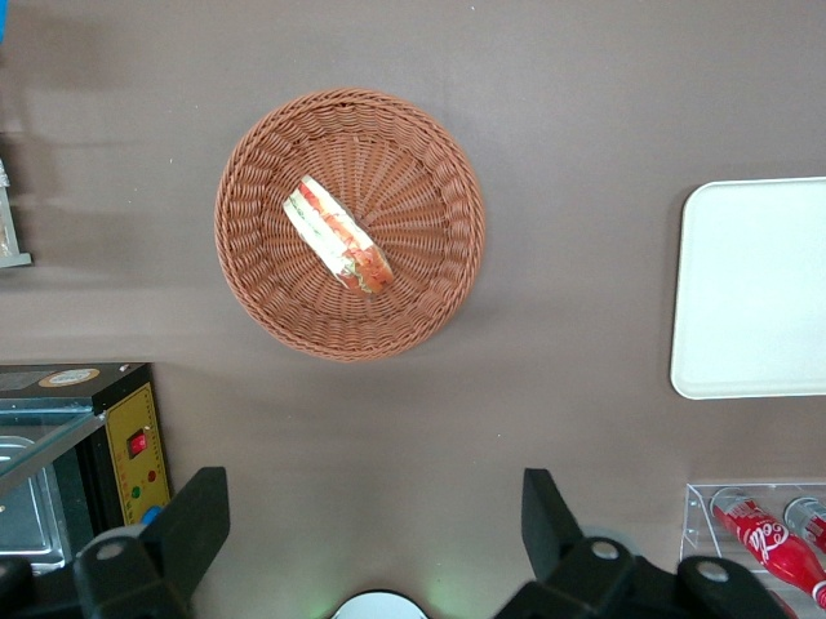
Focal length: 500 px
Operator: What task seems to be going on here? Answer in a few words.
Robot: Probably moving food items around
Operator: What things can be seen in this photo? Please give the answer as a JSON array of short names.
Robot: ["round wicker basket", "wrapped sandwich", "white tray", "red bottles", "clear container", "black and yellow appliance", "black gripper fingers", "grey table"]
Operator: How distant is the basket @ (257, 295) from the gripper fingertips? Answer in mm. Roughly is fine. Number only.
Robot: 449
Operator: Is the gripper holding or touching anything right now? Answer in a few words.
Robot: No, nothing
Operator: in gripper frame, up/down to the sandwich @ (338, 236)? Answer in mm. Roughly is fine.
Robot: up 74
